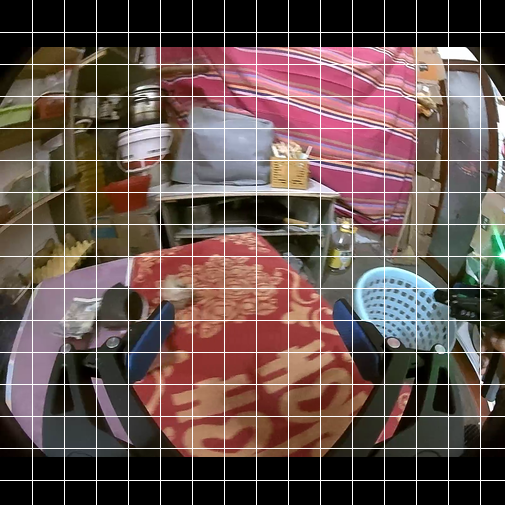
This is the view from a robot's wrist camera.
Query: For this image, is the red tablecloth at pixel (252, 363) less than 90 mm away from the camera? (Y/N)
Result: N
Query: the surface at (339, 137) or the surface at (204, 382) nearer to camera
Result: the surface at (204, 382)
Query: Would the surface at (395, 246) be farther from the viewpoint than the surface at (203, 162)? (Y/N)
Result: Y
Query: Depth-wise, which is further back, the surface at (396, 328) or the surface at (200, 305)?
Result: the surface at (396, 328)
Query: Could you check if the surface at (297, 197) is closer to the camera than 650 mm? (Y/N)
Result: N
